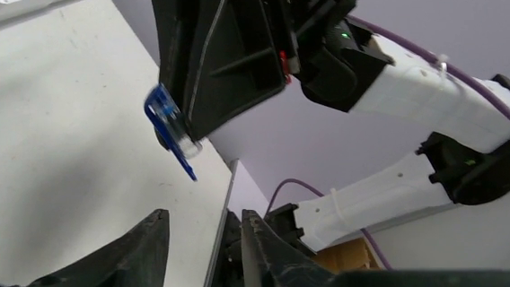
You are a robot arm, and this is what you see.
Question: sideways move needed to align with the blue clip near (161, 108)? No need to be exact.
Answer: 2 centimeters left.

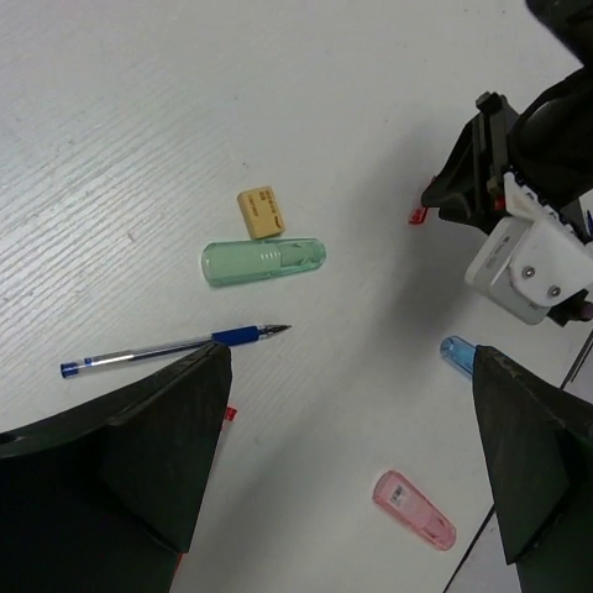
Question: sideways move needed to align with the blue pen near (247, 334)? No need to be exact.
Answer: 7 centimeters left.

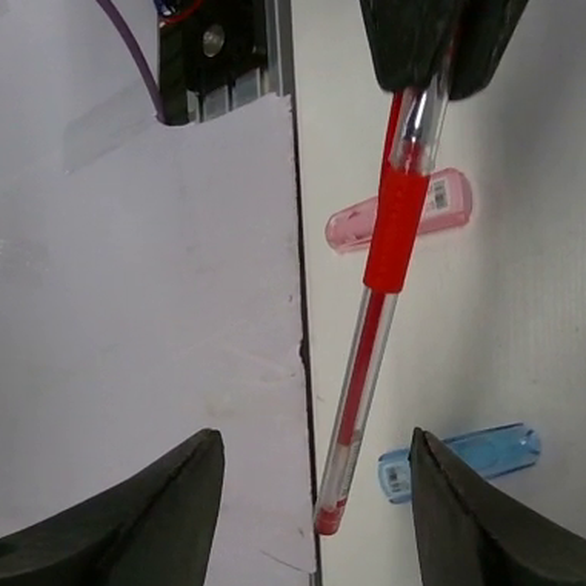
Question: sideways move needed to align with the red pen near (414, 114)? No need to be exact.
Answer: 2 centimeters right.

